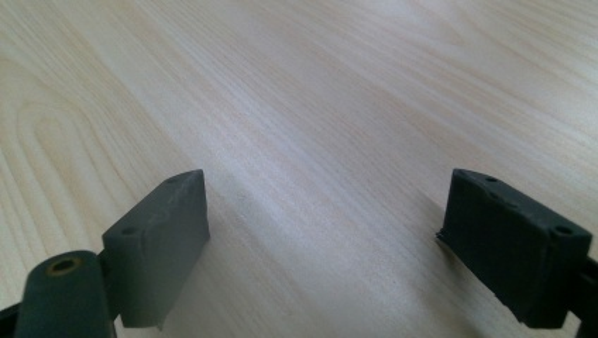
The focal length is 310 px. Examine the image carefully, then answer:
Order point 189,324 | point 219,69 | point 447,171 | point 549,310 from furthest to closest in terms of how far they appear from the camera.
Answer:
1. point 219,69
2. point 447,171
3. point 189,324
4. point 549,310

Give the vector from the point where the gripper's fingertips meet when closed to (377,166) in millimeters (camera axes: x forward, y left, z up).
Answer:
(3, -21, 9)

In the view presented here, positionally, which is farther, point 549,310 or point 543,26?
point 543,26

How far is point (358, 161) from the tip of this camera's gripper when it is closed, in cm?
1.9

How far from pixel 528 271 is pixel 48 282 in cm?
9.0

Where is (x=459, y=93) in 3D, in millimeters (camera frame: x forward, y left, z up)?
(132, -70, 33)

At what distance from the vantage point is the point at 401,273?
0.097m

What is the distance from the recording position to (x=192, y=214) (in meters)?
0.083

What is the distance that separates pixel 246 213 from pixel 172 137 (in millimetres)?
45

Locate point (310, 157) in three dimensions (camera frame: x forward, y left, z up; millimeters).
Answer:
(117, -5, 5)

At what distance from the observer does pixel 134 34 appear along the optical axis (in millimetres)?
150

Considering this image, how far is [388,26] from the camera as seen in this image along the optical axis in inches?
6.01

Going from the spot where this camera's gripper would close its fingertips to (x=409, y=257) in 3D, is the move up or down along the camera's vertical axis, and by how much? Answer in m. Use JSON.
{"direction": "down", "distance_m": 0.020}

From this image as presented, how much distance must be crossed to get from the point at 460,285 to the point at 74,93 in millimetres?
168

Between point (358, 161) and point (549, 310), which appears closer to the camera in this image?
point (549, 310)

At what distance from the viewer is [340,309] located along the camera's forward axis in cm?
9.2

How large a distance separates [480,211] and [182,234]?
7.4cm

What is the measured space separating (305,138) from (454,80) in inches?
2.90

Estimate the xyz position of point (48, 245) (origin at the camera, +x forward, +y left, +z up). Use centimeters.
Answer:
(10.1, 8.3, -2.5)

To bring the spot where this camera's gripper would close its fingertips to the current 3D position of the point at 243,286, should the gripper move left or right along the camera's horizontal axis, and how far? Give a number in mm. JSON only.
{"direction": "left", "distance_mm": 26}

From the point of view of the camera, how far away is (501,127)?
0.124 meters

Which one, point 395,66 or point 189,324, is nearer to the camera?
point 189,324

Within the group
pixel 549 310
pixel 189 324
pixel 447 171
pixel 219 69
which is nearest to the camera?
pixel 549 310

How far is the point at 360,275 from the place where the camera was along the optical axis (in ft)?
0.317

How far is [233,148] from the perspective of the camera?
4.68 inches

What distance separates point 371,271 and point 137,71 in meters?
0.130

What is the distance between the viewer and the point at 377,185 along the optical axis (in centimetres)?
11.1
